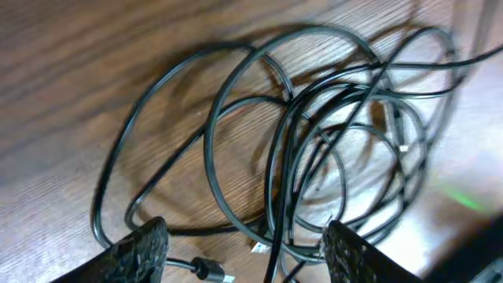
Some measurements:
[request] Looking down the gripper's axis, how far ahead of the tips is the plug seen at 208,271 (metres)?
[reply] 0.027 m
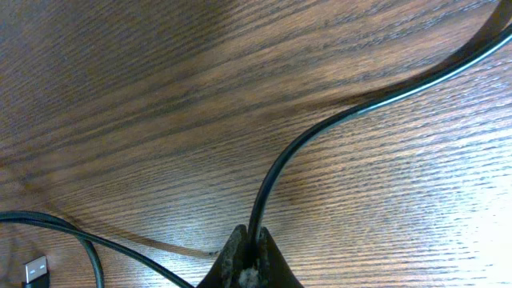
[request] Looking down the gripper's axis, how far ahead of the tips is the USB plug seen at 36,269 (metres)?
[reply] 0.053 m
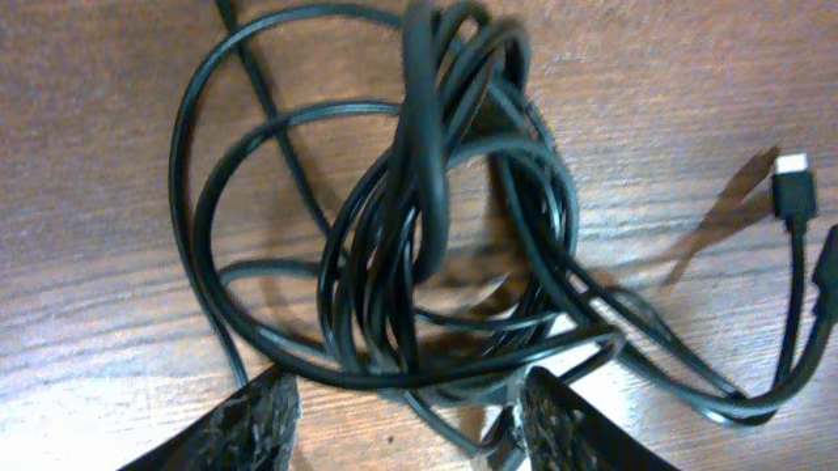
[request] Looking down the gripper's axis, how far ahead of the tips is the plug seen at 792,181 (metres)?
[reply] 0.068 m
